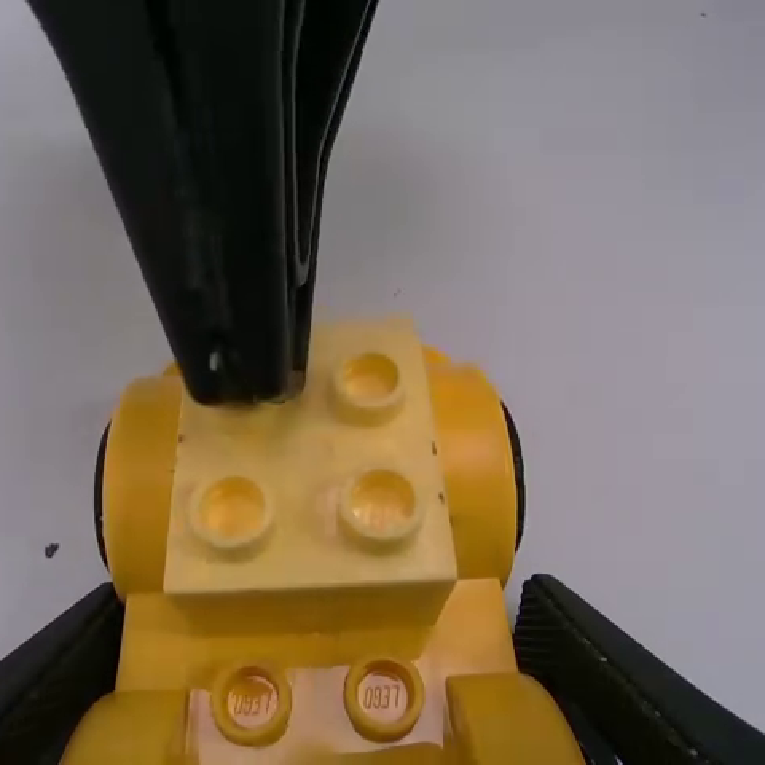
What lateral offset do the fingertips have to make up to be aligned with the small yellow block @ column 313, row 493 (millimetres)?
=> left: 2
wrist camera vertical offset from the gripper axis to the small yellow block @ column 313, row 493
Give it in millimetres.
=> up: 31
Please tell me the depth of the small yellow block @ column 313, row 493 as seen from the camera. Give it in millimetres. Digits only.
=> 70
